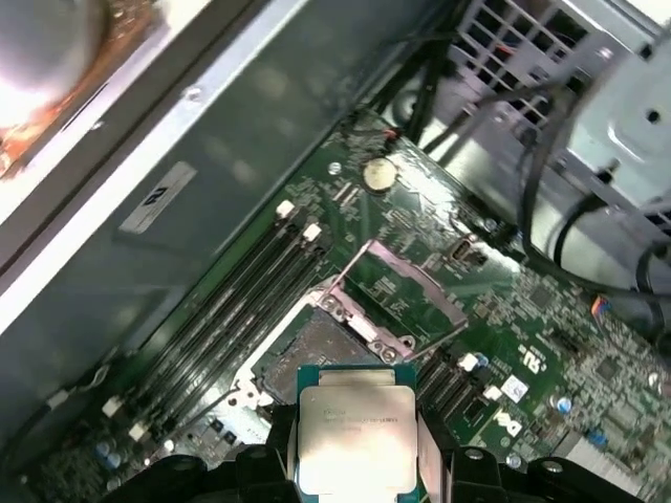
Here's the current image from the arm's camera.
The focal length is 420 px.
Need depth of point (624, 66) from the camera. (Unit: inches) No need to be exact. I'd say 7 inches.
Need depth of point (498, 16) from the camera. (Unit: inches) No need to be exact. I'd say 8 inches.
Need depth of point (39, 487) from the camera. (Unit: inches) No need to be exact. I'd say 10 inches.
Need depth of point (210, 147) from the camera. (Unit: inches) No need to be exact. I'd say 6 inches.
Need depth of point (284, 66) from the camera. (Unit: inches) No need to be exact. I'd say 6 inches.
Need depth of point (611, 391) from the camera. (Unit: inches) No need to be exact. I'd say 10 inches.
